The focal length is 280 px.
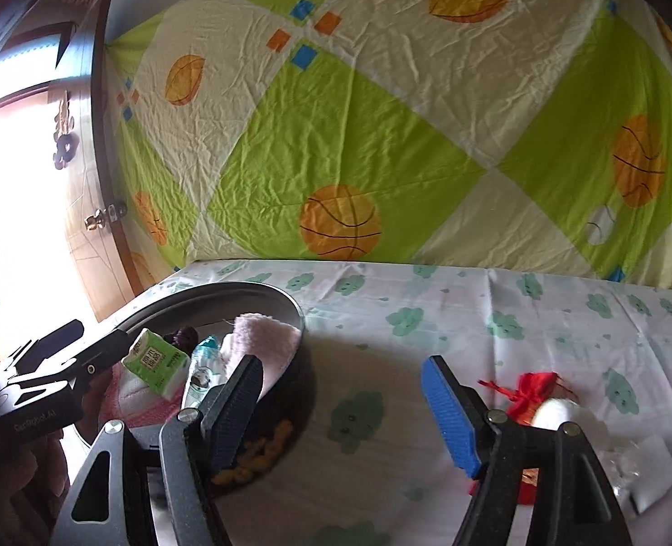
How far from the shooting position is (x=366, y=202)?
42.9 cm

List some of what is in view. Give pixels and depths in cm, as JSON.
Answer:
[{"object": "red pouch", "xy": [531, 393], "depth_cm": 16.3}]

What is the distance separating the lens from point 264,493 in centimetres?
15.1

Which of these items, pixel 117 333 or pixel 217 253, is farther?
pixel 217 253

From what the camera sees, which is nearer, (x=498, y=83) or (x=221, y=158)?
(x=498, y=83)

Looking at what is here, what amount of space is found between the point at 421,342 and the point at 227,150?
1.539 ft

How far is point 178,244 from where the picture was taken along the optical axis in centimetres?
65.4

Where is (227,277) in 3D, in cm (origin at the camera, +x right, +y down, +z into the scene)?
(-22.3, 0.9, 54.3)

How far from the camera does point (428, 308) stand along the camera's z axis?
13.59 inches

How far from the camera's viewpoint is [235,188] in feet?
1.645

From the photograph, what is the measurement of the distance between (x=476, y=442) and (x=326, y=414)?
181mm

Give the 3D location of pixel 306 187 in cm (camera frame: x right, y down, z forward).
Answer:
(-4.9, -14.3, 44.9)

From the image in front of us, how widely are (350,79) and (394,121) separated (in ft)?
0.305

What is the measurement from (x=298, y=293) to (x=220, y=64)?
46.6 centimetres

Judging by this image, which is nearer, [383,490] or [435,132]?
[383,490]

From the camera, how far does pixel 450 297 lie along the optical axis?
0.362 metres

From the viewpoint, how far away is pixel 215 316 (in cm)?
36.1

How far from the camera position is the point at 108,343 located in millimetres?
122
